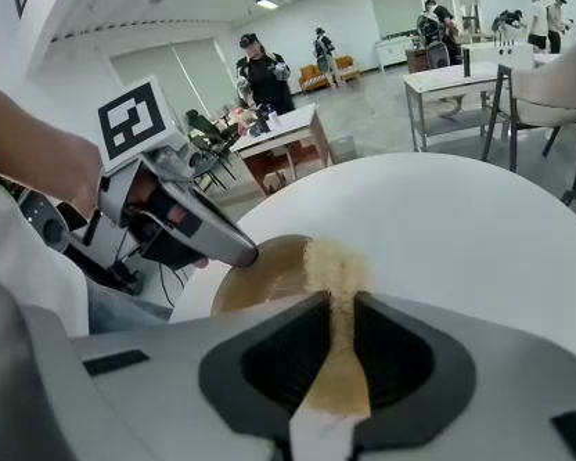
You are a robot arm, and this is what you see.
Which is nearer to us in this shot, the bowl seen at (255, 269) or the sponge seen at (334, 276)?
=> the sponge
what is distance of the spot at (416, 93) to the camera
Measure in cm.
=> approximately 92 centimetres
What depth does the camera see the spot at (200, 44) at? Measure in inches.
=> approximately 151 inches
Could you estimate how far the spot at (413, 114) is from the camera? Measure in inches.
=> approximately 48 inches
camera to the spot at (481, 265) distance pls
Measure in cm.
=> approximately 13 centimetres
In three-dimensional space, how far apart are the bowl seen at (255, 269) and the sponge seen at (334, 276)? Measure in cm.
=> approximately 12 centimetres
